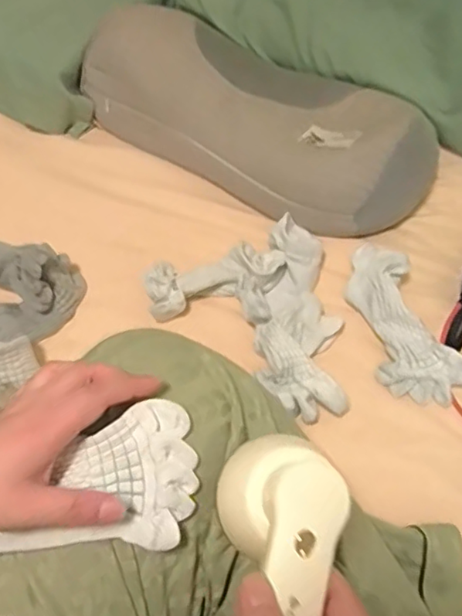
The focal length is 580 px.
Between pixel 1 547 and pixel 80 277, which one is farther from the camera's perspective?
pixel 80 277

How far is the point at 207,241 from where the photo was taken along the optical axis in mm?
727

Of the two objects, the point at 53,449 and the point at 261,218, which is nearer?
the point at 53,449

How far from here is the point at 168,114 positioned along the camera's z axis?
784 millimetres

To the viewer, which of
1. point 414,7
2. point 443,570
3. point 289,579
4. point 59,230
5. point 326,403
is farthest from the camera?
point 59,230

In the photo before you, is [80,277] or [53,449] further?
[80,277]

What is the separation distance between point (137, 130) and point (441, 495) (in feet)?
1.955

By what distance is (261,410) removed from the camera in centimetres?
43.1

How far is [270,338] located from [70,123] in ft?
1.543

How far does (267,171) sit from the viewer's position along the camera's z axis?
0.712 m

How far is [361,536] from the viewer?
17.66 inches

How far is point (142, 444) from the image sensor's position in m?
0.373

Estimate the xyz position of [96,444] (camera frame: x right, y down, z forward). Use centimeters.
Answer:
(-8.7, 8.9, 36.9)

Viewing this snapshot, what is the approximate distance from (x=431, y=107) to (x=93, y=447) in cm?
57.2

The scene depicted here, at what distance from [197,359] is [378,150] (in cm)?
34.9

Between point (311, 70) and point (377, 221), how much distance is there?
9.08 inches

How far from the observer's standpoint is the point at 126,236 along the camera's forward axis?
752 mm

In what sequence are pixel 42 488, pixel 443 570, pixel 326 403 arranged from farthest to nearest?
pixel 326 403
pixel 443 570
pixel 42 488

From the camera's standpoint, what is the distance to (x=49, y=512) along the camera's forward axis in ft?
1.091

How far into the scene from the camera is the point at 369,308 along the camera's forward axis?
0.623 meters

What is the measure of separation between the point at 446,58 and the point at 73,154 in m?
0.489

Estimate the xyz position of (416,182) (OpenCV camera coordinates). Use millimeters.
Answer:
(218, -147, 719)

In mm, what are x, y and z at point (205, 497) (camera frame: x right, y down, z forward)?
(-17, 126, 384)
